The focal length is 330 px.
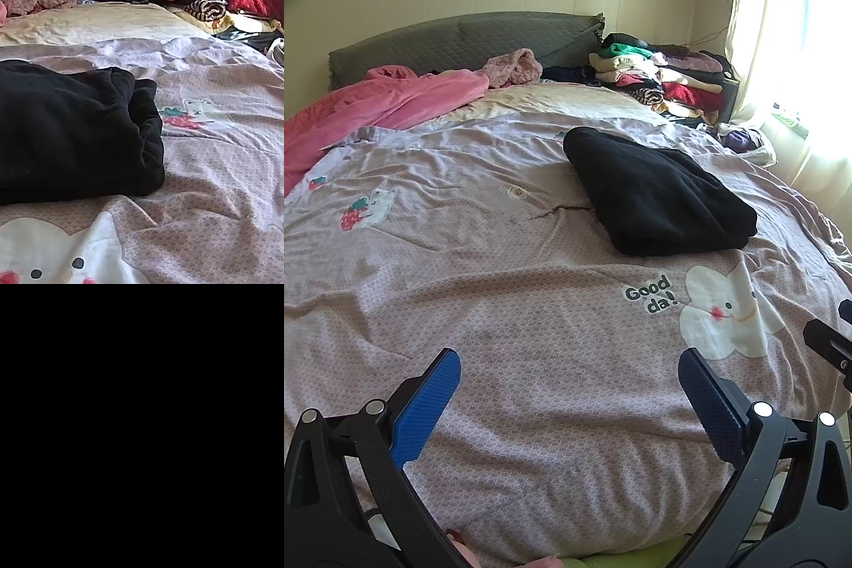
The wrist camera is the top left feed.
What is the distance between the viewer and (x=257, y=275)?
0.629 feet

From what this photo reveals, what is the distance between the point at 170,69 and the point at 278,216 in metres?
0.352

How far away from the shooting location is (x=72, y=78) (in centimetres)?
35.5

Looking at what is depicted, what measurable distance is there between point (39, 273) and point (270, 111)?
0.368 m

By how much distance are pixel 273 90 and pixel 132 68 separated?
0.227 metres

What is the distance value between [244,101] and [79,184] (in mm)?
301

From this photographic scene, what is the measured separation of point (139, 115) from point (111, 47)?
16.89 inches

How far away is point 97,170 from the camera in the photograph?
24.2cm

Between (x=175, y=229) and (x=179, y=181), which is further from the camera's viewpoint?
(x=179, y=181)

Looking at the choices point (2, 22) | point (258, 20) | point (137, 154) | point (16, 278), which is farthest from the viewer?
point (258, 20)

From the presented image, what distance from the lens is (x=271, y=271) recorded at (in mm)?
194

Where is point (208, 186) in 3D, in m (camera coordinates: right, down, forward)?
(0.053, 0.033, 0.253)

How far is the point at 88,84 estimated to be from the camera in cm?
34.9

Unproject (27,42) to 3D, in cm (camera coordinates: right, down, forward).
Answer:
(-31.2, -29.9, 88.0)

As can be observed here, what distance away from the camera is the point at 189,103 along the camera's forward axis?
434mm

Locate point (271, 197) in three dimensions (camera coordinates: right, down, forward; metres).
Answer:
(0.116, 0.043, 0.271)

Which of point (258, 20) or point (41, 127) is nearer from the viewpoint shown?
point (41, 127)

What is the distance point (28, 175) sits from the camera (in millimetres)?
234

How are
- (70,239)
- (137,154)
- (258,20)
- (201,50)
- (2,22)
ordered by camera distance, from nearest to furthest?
(70,239)
(137,154)
(201,50)
(2,22)
(258,20)

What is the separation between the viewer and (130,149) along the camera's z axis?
0.240m

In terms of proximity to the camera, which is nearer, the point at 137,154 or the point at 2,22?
the point at 137,154

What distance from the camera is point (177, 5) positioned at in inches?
64.83

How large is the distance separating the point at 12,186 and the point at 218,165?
178mm
